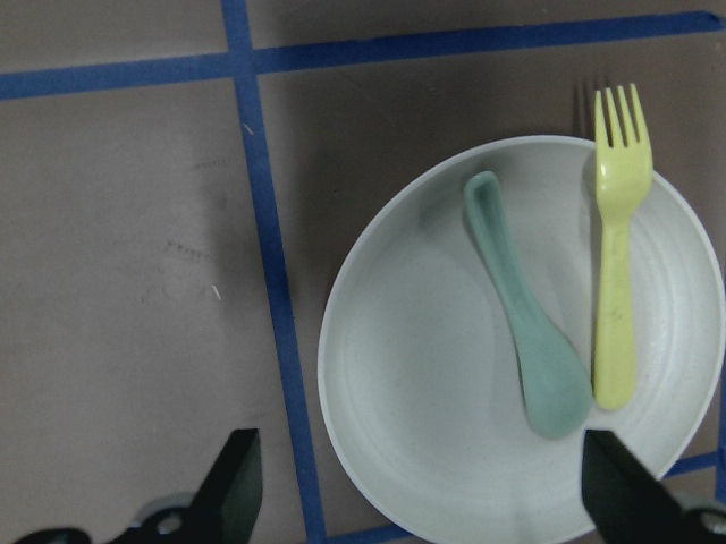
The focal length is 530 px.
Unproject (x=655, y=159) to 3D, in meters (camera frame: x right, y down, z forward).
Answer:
(0.143, -0.057, 0.269)

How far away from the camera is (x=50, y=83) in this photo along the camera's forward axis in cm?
22.1

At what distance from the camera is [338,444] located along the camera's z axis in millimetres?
245

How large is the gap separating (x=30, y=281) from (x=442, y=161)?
19.6 centimetres

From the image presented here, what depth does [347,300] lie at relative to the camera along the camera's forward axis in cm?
25.3

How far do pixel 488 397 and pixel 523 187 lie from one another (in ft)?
0.367

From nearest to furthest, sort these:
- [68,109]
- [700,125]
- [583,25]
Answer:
[68,109] → [583,25] → [700,125]

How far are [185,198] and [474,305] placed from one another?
148 millimetres

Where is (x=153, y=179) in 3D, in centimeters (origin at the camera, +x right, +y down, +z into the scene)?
(-9.7, -4.1, 23.6)

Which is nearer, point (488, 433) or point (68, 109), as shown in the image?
point (68, 109)

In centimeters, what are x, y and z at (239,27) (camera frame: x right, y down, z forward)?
(-5.7, -10.5, 22.7)

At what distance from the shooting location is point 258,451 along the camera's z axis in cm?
13.3

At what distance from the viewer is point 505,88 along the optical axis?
0.248 meters

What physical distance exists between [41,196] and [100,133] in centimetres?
3.8

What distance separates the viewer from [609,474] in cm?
12.0

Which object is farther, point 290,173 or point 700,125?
point 700,125

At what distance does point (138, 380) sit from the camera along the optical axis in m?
0.256

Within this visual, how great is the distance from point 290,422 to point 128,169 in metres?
0.144

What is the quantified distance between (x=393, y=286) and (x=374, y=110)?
83 mm

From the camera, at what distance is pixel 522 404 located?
0.289 meters

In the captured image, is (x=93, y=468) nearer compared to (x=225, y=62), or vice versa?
(x=225, y=62)

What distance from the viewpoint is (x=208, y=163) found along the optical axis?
0.238m

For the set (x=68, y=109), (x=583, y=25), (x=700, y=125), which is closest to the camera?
(x=68, y=109)
